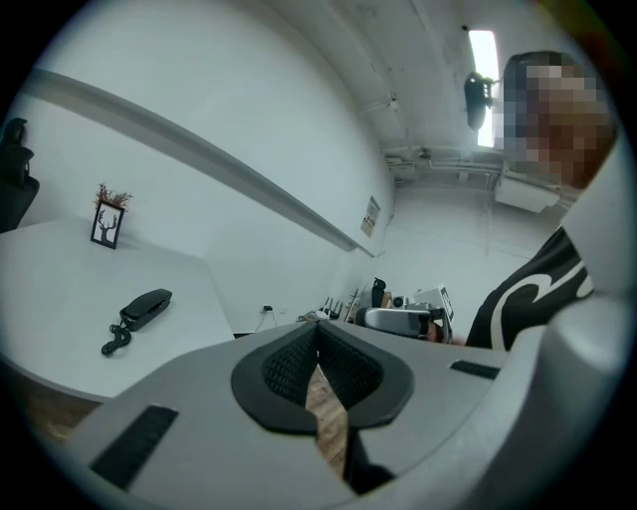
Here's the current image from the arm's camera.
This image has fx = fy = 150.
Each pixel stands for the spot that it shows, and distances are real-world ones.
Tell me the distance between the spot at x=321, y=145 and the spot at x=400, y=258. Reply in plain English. ~6.5 feet
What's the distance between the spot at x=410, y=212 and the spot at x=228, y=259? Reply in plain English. approx 8.8 feet
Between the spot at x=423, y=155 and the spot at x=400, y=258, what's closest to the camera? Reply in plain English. The spot at x=423, y=155 is nearer.
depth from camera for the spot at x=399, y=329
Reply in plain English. 0.4 feet or so.
